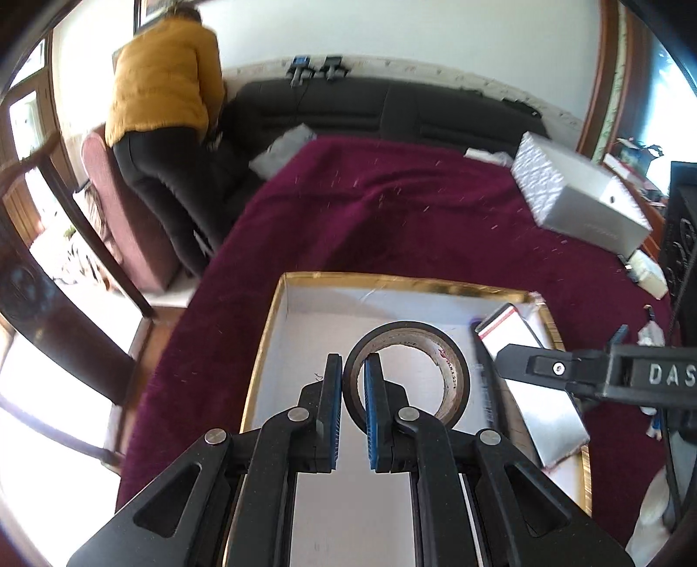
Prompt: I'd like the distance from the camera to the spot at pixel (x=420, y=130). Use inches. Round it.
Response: 43 in

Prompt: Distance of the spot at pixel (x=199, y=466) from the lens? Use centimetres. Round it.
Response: 5 cm

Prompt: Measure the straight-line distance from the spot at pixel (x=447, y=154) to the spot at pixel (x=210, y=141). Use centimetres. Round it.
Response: 120 cm

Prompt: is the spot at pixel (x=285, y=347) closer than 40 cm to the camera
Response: Yes

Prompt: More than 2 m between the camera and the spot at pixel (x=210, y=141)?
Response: No

